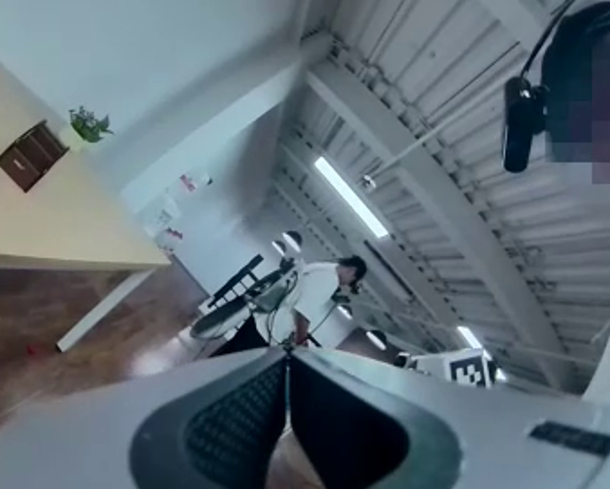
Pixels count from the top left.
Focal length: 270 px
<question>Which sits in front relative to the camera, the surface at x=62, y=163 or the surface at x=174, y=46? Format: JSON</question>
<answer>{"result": "surface at x=62, y=163"}</answer>
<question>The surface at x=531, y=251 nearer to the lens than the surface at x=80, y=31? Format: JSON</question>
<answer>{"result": false}</answer>
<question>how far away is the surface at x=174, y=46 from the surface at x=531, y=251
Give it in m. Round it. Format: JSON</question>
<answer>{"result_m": 3.3}</answer>
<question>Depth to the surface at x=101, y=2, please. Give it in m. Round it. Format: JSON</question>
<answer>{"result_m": 0.7}</answer>
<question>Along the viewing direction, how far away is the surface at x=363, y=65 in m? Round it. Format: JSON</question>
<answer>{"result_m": 2.1}</answer>
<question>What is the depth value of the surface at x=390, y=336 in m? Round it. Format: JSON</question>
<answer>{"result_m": 4.8}</answer>
